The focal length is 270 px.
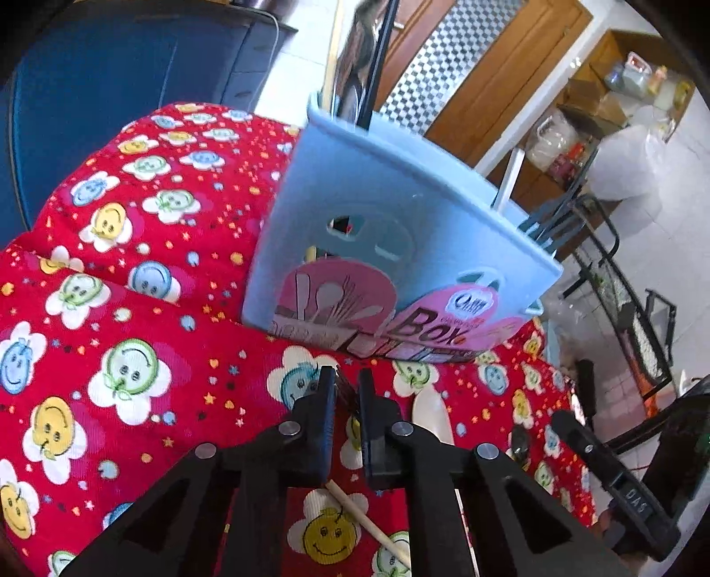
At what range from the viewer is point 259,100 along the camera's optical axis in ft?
3.535

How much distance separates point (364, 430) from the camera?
79mm

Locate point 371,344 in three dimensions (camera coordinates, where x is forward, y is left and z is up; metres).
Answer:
(0.152, -0.012, -0.023)

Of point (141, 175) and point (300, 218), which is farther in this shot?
point (141, 175)

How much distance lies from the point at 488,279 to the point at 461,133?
137.7 cm

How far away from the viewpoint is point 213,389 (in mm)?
107

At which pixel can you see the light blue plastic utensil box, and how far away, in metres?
[400,249], 0.100 metres

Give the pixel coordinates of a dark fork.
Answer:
(346, 393)

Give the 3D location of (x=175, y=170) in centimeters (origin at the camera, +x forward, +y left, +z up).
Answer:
(17.1, 14.1, 10.8)

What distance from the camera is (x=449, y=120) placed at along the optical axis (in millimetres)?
1055

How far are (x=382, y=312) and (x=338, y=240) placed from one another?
0.045 metres

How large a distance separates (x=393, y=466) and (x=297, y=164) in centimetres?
9.5

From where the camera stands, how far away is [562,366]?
1.383ft

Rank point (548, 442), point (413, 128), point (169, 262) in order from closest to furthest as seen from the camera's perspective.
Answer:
point (169, 262), point (548, 442), point (413, 128)

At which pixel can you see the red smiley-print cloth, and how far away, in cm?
[133, 311], 10.6 cm

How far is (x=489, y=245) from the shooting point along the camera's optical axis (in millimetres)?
99

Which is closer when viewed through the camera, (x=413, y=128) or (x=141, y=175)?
(x=141, y=175)

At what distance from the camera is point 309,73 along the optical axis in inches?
38.05

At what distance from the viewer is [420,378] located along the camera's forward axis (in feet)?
0.549

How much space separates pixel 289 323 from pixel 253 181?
0.146m
